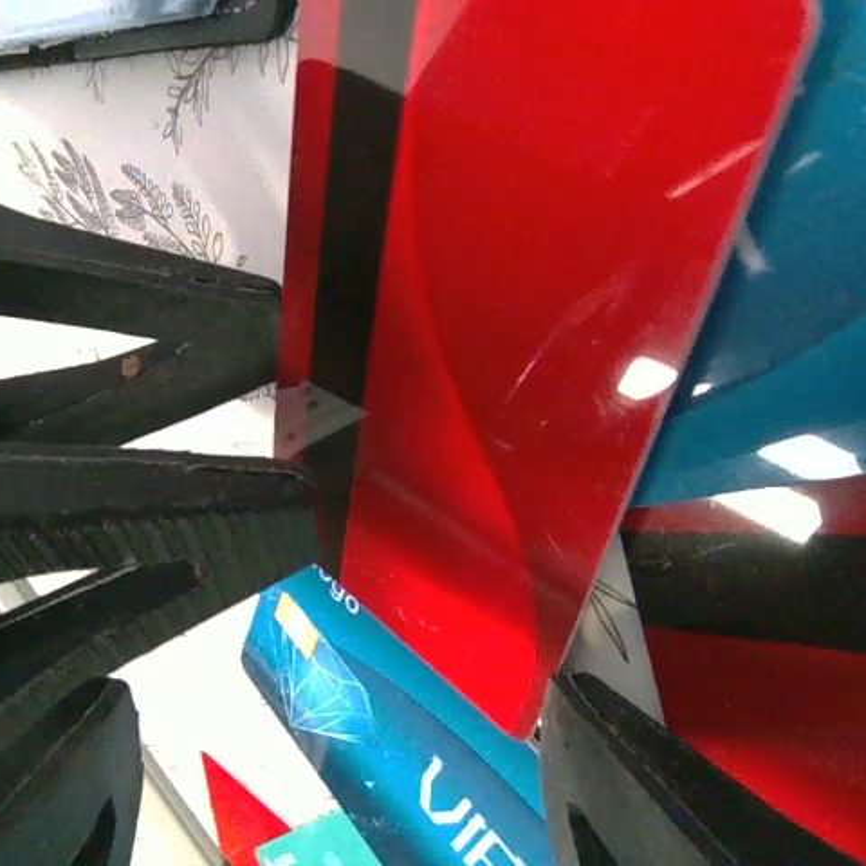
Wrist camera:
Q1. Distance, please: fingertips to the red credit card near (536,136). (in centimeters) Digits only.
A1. 6.9

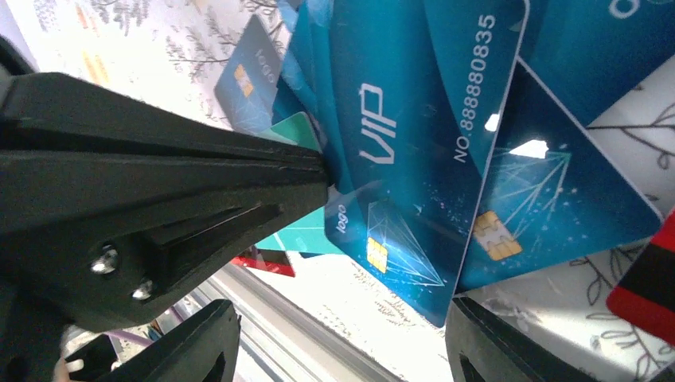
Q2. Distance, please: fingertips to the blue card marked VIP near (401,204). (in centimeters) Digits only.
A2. 3.5

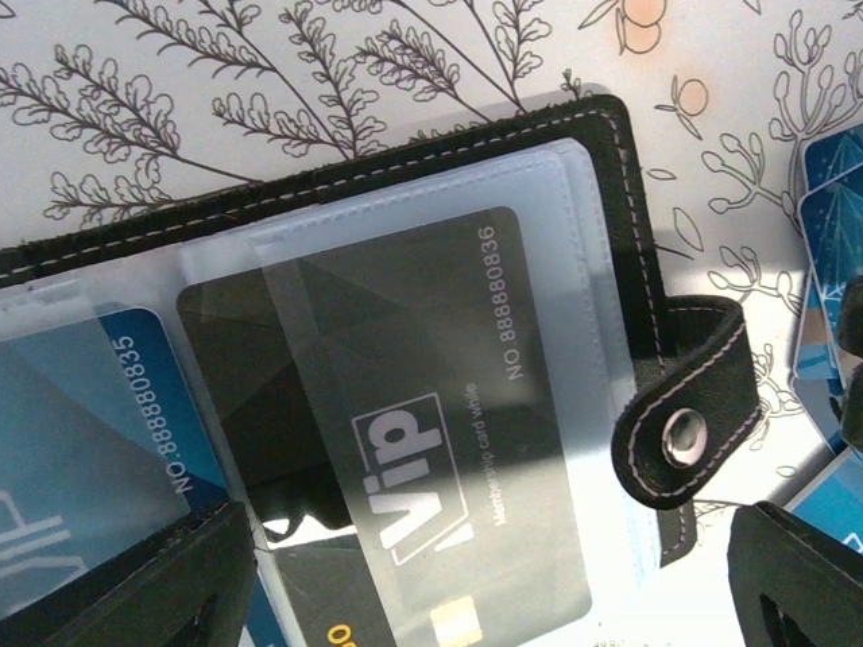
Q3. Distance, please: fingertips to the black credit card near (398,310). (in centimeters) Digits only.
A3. 3.9

